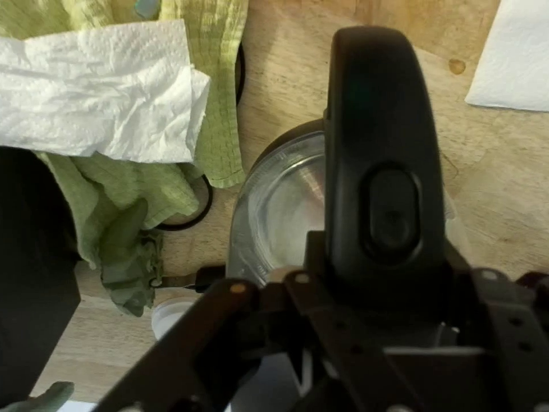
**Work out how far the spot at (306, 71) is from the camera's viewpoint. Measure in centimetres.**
36.6 centimetres.

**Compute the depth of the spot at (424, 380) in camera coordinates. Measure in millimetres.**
85 millimetres.

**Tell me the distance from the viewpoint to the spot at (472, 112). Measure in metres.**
0.391 metres.

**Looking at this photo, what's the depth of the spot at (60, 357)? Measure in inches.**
22.6 inches.

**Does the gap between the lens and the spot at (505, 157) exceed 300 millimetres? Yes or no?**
Yes.

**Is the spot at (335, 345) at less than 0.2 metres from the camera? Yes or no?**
Yes.

